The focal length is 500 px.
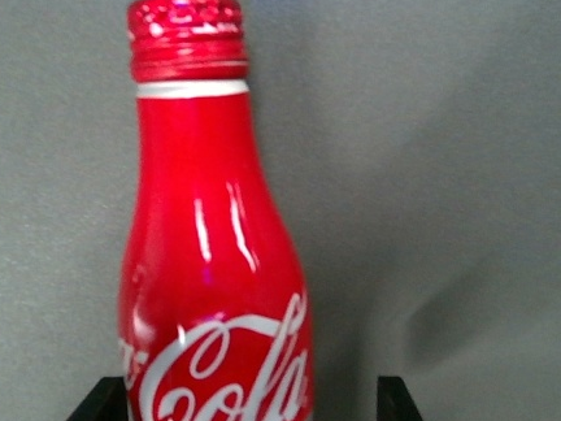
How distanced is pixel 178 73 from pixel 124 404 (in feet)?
0.302

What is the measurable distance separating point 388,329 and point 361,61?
0.085 metres

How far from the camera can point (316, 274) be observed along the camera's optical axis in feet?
0.527

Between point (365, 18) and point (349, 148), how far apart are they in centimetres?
3.7

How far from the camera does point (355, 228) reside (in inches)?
6.17

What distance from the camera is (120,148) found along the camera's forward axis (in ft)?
0.498

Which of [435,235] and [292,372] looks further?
[435,235]

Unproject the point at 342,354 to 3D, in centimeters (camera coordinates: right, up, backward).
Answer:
(2.1, -4.8, -16.7)

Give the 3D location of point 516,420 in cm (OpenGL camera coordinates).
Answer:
(8.2, -7.3, -17.3)

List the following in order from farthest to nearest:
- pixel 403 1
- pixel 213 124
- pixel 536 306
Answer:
pixel 536 306
pixel 403 1
pixel 213 124

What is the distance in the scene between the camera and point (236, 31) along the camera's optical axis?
0.117 metres

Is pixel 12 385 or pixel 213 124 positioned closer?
pixel 213 124

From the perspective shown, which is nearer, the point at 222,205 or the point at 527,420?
the point at 222,205

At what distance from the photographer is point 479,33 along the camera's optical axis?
14.3 centimetres

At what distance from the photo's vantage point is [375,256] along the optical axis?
159 millimetres

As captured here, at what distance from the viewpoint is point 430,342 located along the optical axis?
0.166 meters

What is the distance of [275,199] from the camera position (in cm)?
15.5

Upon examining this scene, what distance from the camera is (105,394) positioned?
130 mm

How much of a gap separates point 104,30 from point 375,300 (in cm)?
11.7

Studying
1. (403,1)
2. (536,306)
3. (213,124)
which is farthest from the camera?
(536,306)

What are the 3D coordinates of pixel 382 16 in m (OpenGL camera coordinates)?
(0.029, 0.055, -0.142)

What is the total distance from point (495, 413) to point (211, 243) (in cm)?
12.5
